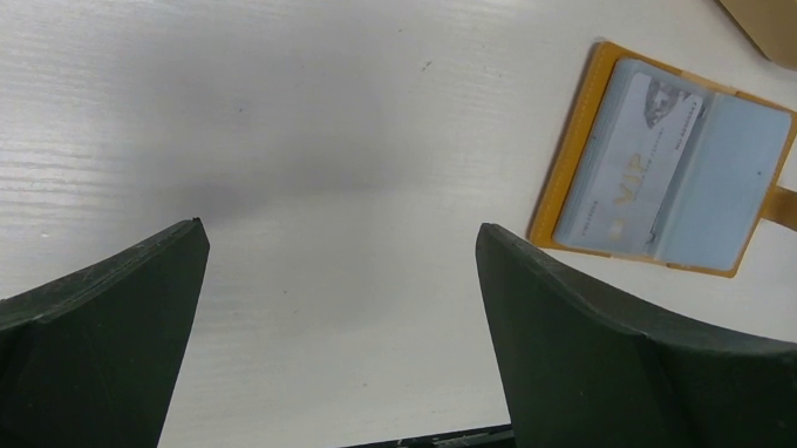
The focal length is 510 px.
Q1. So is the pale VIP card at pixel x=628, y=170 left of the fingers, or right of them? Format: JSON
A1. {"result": "right"}

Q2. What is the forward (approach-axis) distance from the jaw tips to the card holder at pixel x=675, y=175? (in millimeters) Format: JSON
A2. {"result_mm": 87}

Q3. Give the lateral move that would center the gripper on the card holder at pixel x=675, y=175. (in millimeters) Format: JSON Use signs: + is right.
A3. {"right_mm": 170}

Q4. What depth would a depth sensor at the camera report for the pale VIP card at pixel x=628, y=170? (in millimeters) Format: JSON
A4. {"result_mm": 253}

